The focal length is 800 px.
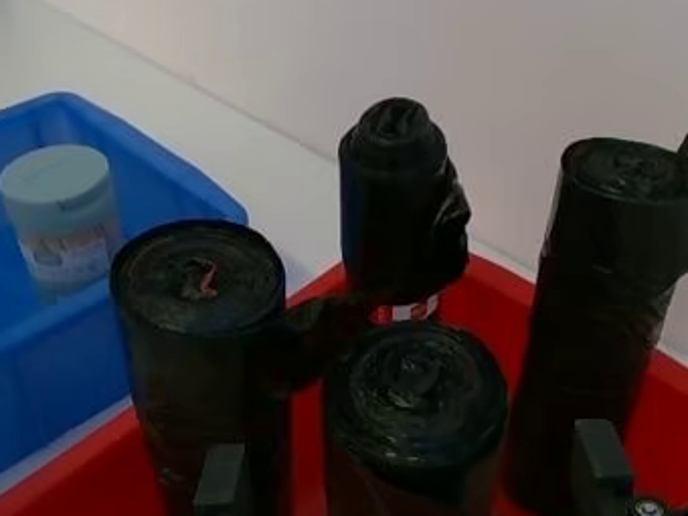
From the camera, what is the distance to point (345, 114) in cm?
50.3

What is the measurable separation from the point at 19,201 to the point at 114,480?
0.147m

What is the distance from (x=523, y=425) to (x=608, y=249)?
100mm

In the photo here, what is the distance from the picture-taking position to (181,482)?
22.8 cm

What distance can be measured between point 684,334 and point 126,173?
0.307 m

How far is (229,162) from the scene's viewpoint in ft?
1.753

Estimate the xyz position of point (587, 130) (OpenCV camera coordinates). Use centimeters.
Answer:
(11.9, -6.2, 37.9)

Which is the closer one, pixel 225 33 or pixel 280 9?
pixel 280 9

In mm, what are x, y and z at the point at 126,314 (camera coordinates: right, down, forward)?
(-52, 13, 196)

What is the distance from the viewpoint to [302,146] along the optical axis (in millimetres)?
548

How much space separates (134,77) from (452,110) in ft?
0.976

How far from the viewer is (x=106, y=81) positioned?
0.619 meters

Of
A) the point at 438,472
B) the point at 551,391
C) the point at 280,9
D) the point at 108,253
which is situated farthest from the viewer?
the point at 280,9

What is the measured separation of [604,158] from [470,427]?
11.9 centimetres

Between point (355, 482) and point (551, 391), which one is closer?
point (355, 482)

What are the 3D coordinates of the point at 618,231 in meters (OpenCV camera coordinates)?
(0.081, -0.008, 0.232)

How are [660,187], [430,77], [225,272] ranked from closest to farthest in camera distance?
1. [225,272]
2. [660,187]
3. [430,77]

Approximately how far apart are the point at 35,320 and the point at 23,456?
70 millimetres

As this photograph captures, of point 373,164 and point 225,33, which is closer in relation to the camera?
point 373,164

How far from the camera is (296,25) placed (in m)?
0.495

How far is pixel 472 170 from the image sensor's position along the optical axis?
1.466 feet

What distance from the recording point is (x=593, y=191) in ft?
0.757

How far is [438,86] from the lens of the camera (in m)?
0.435
